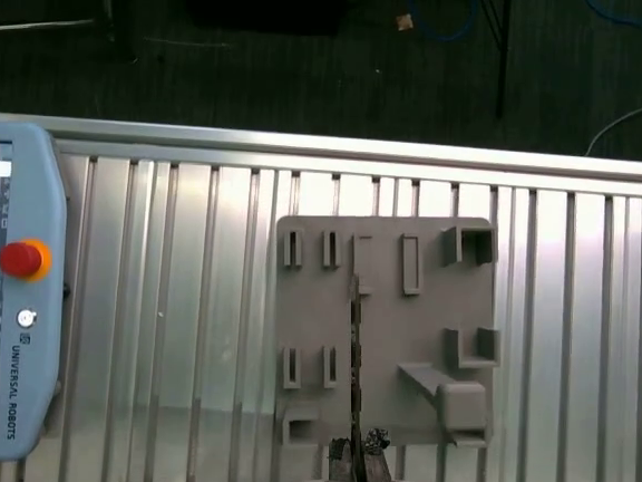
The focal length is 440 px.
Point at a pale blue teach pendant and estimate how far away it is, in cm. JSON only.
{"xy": [11, 368], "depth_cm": 37.5}
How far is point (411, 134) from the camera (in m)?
1.264
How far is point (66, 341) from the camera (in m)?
0.416
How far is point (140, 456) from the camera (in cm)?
41.4
